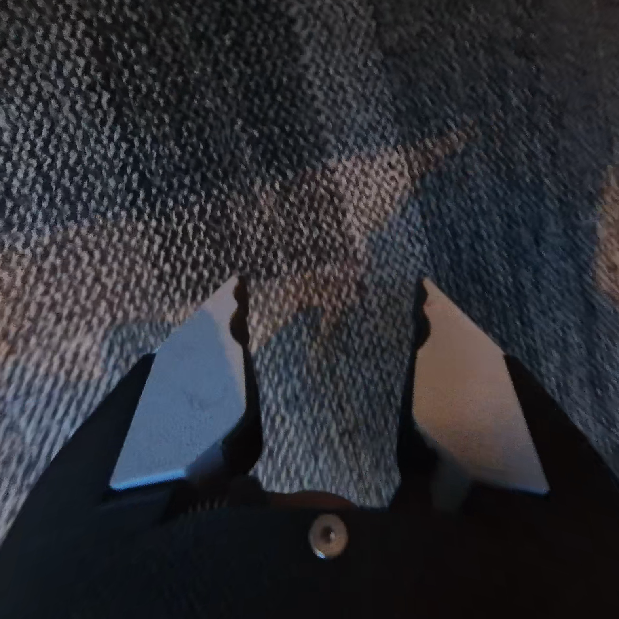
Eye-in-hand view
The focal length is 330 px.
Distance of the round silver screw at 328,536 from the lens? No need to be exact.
53 millimetres
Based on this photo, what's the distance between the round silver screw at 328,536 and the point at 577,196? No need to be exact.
349 millimetres
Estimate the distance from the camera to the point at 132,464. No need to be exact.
66 millimetres
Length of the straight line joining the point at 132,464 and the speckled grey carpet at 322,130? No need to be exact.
239 millimetres
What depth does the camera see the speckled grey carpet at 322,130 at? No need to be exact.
237 millimetres
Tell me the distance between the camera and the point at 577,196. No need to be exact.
272 millimetres
